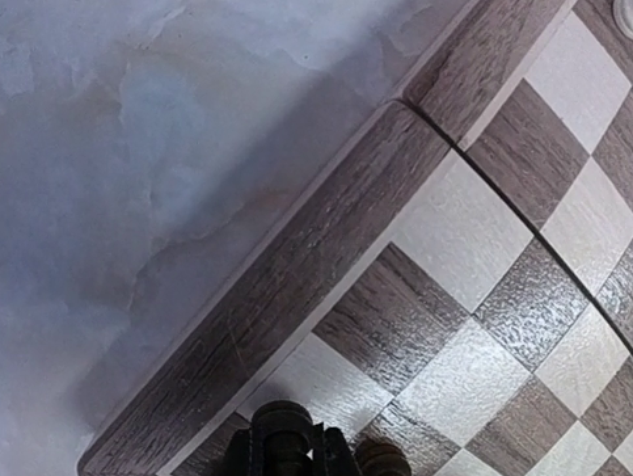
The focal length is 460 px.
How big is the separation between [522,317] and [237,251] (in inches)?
3.29

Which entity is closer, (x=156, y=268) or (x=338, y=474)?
(x=338, y=474)

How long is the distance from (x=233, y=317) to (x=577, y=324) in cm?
9.9

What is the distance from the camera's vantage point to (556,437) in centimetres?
12.8

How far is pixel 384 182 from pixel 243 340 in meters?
0.052

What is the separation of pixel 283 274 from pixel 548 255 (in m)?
0.073

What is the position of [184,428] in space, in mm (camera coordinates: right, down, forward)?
(-35, 52, 114)

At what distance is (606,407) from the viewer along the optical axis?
0.424ft

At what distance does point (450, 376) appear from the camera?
0.120 metres

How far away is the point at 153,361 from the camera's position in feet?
0.446

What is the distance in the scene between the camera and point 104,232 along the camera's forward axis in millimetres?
129

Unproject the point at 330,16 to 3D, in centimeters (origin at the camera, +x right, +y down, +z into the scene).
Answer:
(0.5, -6.5, 12.7)

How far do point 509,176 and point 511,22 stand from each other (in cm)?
4.2

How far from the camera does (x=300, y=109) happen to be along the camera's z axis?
0.130 m

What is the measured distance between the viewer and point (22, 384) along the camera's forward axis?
13.3 centimetres

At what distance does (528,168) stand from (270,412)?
91mm

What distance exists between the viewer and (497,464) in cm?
12.7

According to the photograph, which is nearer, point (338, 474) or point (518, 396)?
point (338, 474)

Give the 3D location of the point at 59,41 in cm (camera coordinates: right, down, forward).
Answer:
(-7.9, -6.1, 11.8)

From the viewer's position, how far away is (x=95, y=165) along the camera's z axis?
12.6 cm
